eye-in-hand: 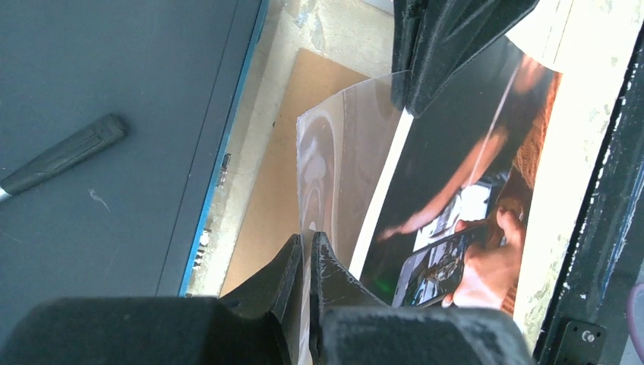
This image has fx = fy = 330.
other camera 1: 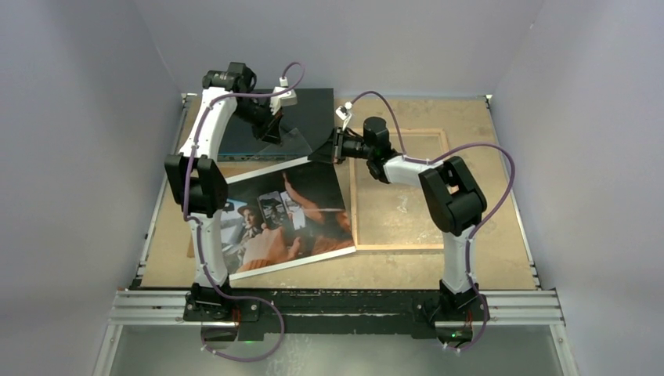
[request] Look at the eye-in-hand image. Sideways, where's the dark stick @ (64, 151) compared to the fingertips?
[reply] Left: 0.166 meters
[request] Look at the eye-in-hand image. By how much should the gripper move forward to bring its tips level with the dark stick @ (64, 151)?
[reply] Approximately 0.079 meters
